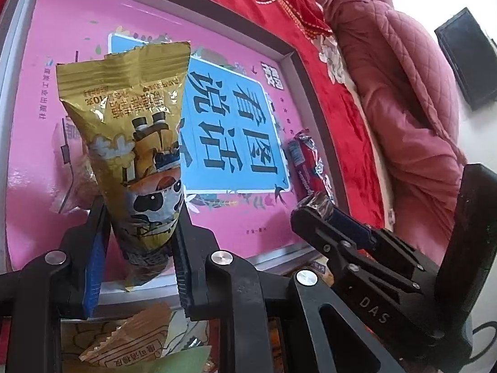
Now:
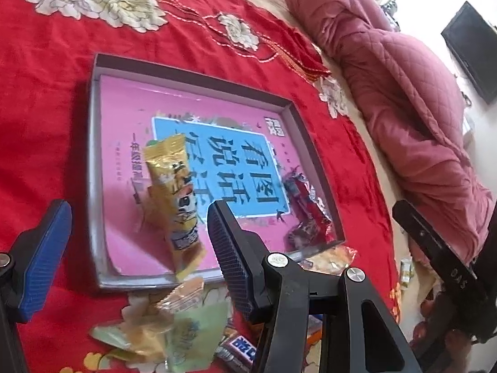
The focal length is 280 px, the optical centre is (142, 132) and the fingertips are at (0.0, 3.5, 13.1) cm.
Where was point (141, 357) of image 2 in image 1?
out of view
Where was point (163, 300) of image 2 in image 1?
[96, 347]
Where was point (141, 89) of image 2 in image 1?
out of view
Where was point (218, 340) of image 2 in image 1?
out of view
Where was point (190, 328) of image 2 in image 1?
out of view
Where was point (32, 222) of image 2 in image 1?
out of view
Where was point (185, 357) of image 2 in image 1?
out of view
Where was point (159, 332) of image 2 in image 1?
out of view
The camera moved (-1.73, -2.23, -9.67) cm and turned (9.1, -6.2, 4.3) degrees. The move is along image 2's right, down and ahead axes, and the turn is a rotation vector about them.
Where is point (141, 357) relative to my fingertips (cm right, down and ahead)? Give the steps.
Match in image 1: out of view, so can't triangulate
Estimated depth: about 14.6 cm
Right of the camera: about 0.0 cm
Down from the camera: about 15.4 cm
Offset = (right, down, depth) - fingertips = (0.0, 15.4, 14.6) - (0.0, 3.5, 13.1) = (0.0, 11.9, 1.5) cm
Between the fingers? no
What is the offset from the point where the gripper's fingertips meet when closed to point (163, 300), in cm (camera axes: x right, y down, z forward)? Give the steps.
Match in image 1: (96, 347)
Lens distortion: too large to triangulate
Estimated depth: about 16.0 cm
Right of the camera: about 1.4 cm
Down from the camera: about 11.0 cm
Offset = (right, down, depth) - fingertips = (1.4, 11.0, 16.0) - (0.0, 3.5, 13.1) = (1.4, 7.5, 2.9) cm
Between the fingers? no
